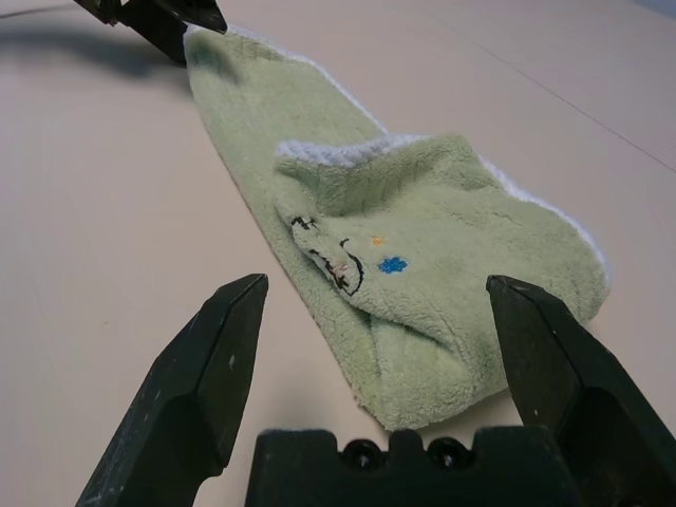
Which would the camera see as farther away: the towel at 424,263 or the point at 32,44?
point at 32,44
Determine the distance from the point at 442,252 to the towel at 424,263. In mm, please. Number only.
13
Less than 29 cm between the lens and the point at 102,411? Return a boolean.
True
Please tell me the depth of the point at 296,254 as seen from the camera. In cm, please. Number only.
21.5
